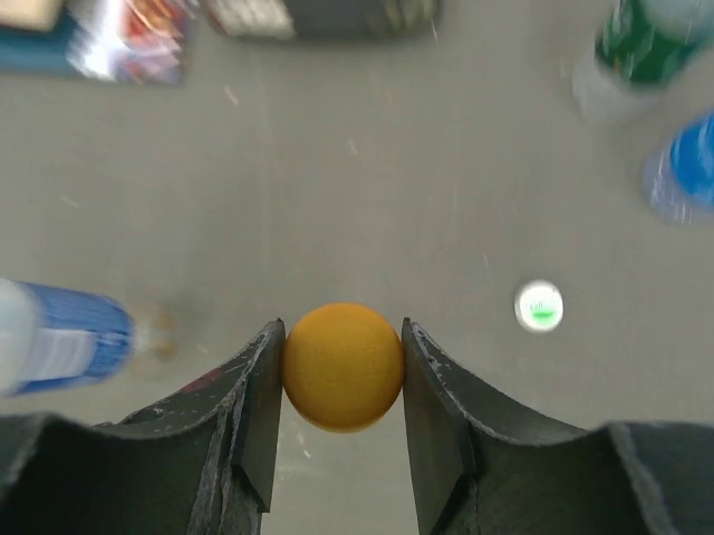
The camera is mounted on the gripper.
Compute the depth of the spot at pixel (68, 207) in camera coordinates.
36.1 centimetres.
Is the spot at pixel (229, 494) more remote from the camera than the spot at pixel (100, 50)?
No.
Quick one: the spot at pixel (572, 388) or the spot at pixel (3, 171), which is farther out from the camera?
The spot at pixel (3, 171).
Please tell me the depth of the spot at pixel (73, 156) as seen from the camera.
36.9 centimetres.
